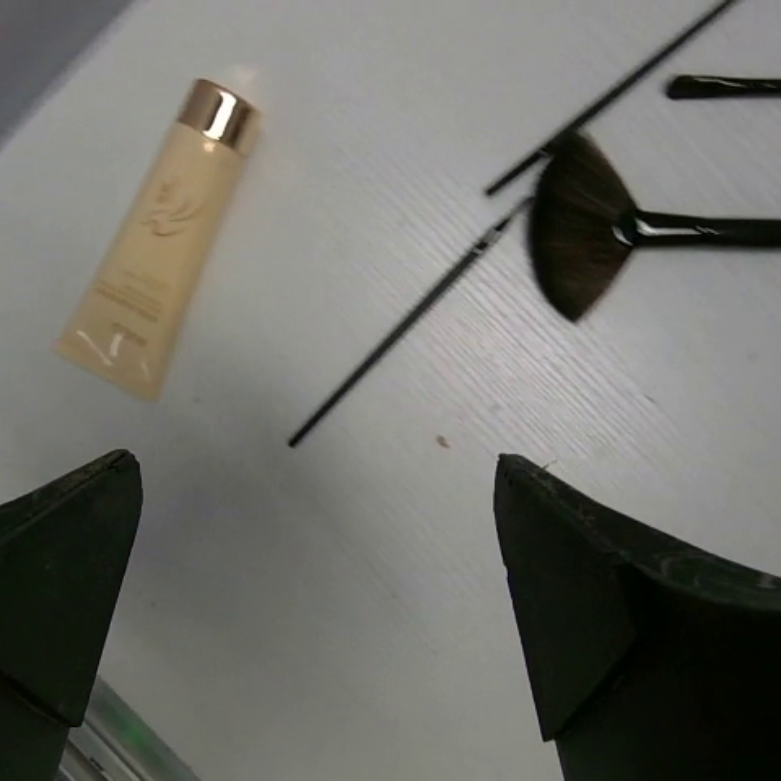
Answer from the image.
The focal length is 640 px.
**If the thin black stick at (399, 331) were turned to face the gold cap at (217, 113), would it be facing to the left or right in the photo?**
left

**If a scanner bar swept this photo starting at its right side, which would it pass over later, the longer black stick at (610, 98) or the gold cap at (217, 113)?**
the gold cap

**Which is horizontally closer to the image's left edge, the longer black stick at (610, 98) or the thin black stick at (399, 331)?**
the thin black stick

